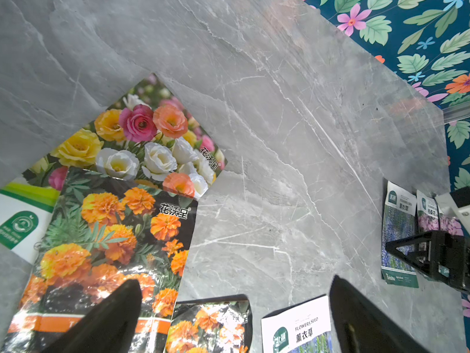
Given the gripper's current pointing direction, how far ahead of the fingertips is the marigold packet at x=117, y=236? ~0.070 metres
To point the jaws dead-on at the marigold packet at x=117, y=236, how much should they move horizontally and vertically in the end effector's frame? Left: 0.106 metres, down: 0.033 metres
